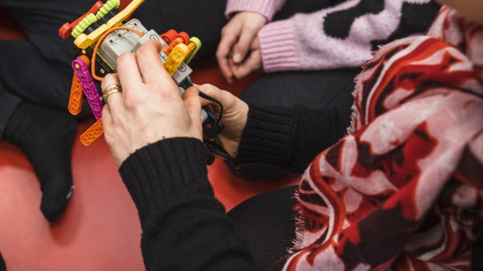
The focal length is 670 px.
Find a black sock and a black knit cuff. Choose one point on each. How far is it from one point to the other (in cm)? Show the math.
Black sock: at (46, 151), depth ≈ 99.6 cm
Black knit cuff: at (165, 173), depth ≈ 60.4 cm
Gap across the image ≈ 17.6 cm
Depth gap = 99.6 - 60.4 = 39.2 cm
Distance = √(gap across the image² + depth gap²) = √(17.6² + 39.2²) = 43.0 cm
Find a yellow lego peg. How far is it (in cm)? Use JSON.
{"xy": [111, 22], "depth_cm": 65.8}
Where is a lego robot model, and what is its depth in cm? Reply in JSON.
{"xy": [117, 41], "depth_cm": 65.5}
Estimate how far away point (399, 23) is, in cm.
87.7
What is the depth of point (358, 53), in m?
0.92
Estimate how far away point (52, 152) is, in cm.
99.8
